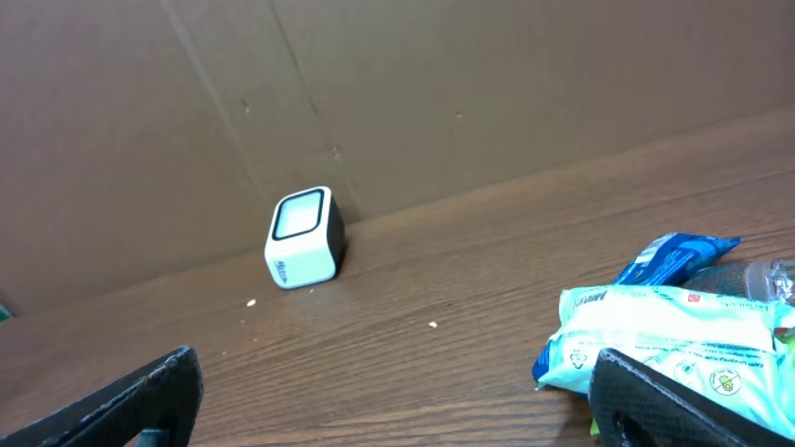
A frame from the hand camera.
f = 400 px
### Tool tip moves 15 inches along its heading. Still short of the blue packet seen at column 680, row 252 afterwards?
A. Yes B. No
B

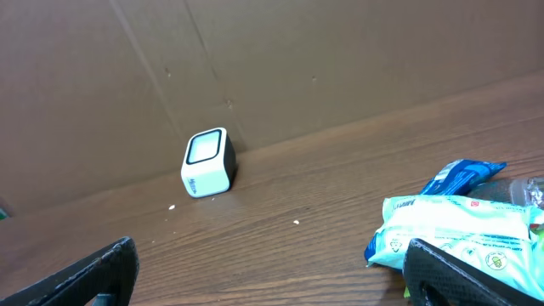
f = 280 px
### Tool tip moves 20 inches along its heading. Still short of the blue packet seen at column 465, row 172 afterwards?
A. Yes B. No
B

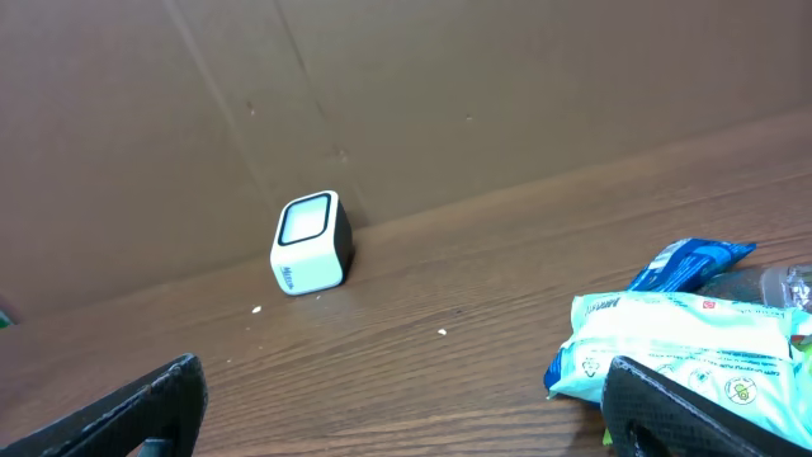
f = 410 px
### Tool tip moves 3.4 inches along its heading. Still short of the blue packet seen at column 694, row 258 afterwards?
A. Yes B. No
A

